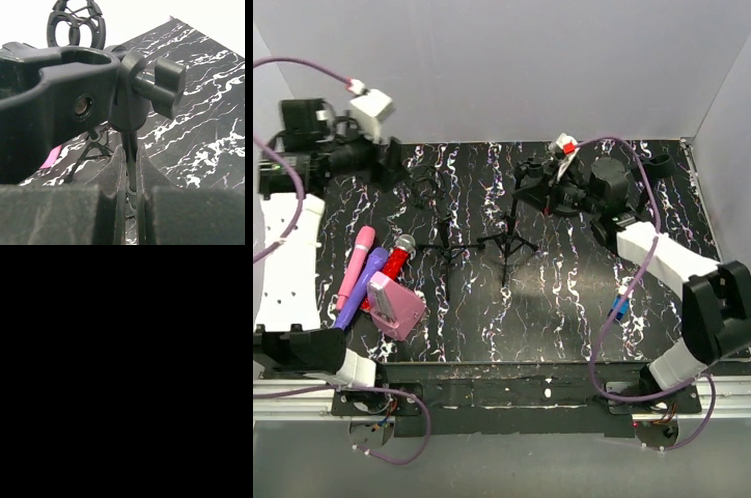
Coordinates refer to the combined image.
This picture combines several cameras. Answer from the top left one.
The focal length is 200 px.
1. Quick one: depth of the black clip seen at 48,92 in cm? Roughly is fine.
7
2. The spot at 142,30 nearer to the lens than the spot at 78,92? True or false?
False.
3. how far between the spot at 96,31 and the spot at 78,92
(in cm) Roughly is fine.
22
4. How far into the scene is the spot at 110,19, counting from the camera in cm? Roughly is fine.
69
5. What's the depth of the spot at 48,34 in this frame in cm? Roughly is fine.
28
